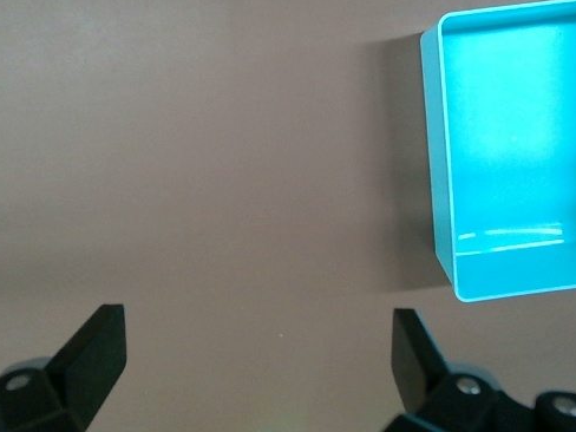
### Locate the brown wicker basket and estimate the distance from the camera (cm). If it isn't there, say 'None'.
None

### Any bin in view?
Yes

